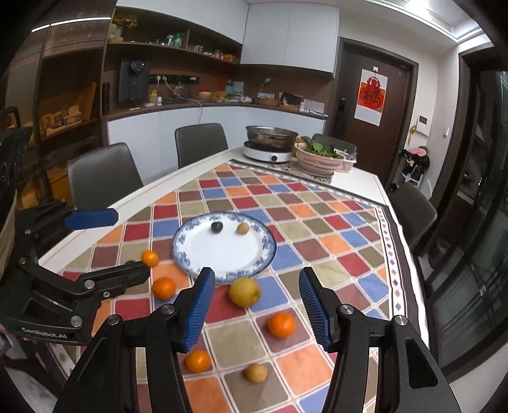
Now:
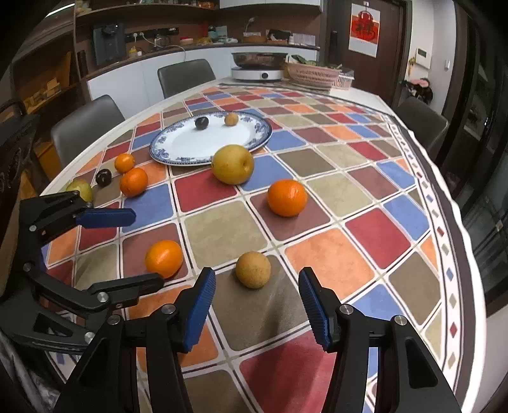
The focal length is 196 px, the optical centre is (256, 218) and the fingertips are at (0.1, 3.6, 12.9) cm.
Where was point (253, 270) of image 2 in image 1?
[257, 374]
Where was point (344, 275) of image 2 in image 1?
[312, 375]
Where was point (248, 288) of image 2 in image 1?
[251, 381]
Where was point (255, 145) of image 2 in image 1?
[261, 266]
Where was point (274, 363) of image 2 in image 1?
out of view
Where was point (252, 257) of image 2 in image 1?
[257, 368]
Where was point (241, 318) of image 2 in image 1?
[247, 397]
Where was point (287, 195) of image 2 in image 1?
[282, 327]
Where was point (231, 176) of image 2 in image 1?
[243, 302]
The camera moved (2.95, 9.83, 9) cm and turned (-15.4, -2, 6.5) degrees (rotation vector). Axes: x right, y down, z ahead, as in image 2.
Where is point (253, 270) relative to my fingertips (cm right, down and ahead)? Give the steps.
In image 1: (257, 374)
Lens distortion: too large to triangulate
Depth by eye ≈ 14.1 cm
Right of the camera = (x − centre x) × depth / focal length = (253 − 256) × 14.1 / 196 = -0.2 cm
Down from the camera = (y − centre y) × depth / focal length = (270 − 218) × 14.1 / 196 = 3.7 cm
Offset = (right, down, depth) − fingertips = (-0.2, 3.7, 14.1) − (0.1, 3.6, 12.9) = (-0.3, 0.1, 1.2) cm
Is that point where the fingertips would close? maybe
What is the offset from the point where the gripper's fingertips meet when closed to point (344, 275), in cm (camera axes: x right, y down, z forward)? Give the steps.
In image 1: (312, 375)
Lens distortion: too large to triangulate
Depth by eye ≈ 15.9 cm
Right of the camera ≈ 7.9 cm
Down from the camera ≈ 5.1 cm
Offset = (right, down, depth) − fingertips = (7.9, 5.1, 15.9) − (0.1, 3.6, 12.9) = (7.8, 1.5, 3.0) cm
Is that point where the fingertips would close? no
